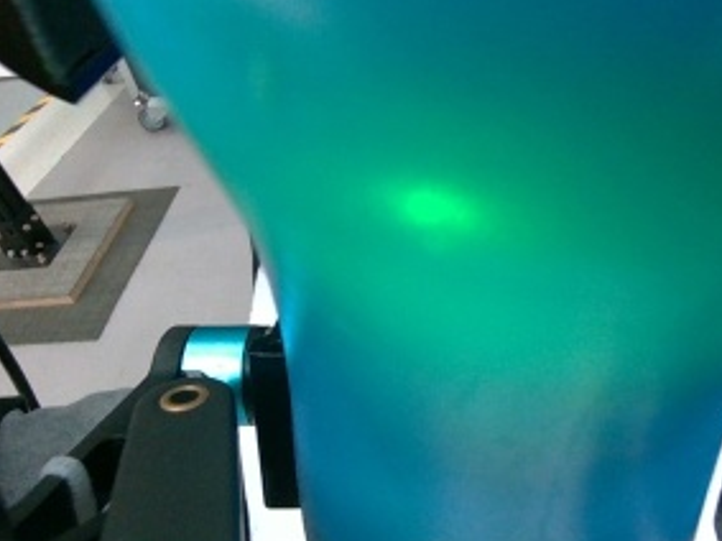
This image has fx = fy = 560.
camera-to-bottle at <521, 215> distance - 4.4 cm
nearer item, point <72, 368> vs point <202, 432> - point <202, 432>
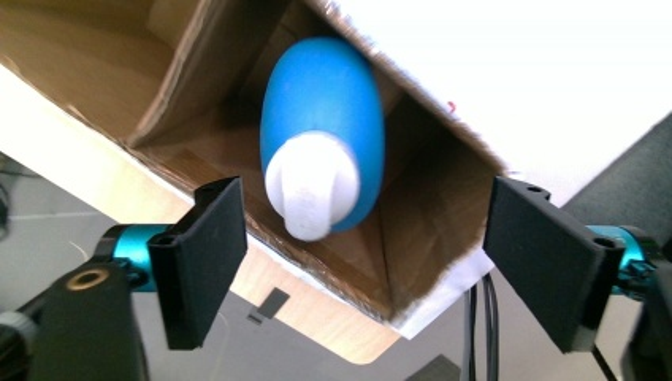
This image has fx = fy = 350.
camera-to-point <73, 234> distance - 44.4 cm
nearer item, point <618, 221> vs point <167, 100> - point <167, 100>
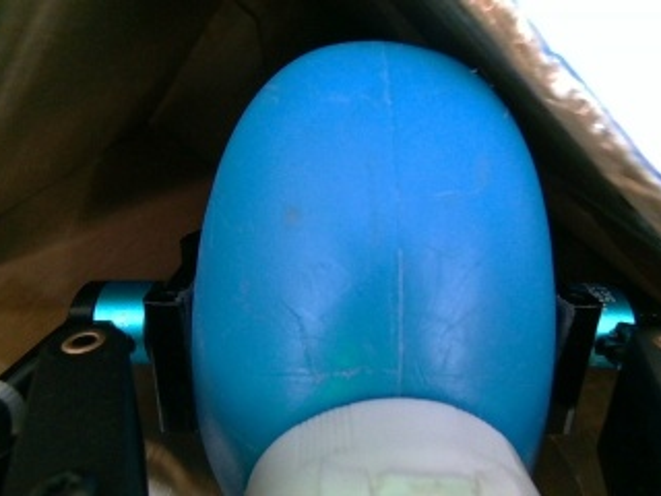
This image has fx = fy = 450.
camera-to-point <323, 339> distance - 6.2 cm
nearer item, point <217, 125> vs point <379, 178> - point <379, 178>
